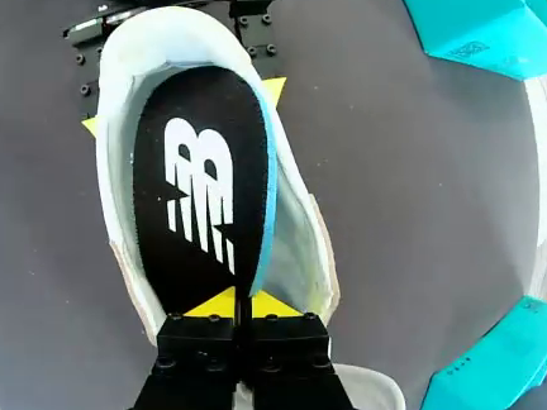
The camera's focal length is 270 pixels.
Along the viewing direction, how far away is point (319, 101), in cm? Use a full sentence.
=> Relative to the camera, point (319, 101) sits at a depth of 19.8 centimetres.
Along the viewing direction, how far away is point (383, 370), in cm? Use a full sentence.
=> Relative to the camera, point (383, 370) sits at a depth of 24.5 centimetres.
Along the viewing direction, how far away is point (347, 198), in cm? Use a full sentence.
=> Relative to the camera, point (347, 198) sits at a depth of 21.1 centimetres.
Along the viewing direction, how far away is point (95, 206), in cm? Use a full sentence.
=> Relative to the camera, point (95, 206) sits at a depth of 16.6 centimetres.
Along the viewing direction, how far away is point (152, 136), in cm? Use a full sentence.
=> Relative to the camera, point (152, 136) sits at a depth of 9.5 centimetres.
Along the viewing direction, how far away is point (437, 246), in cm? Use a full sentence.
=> Relative to the camera, point (437, 246) sits at a depth of 24.2 centimetres.
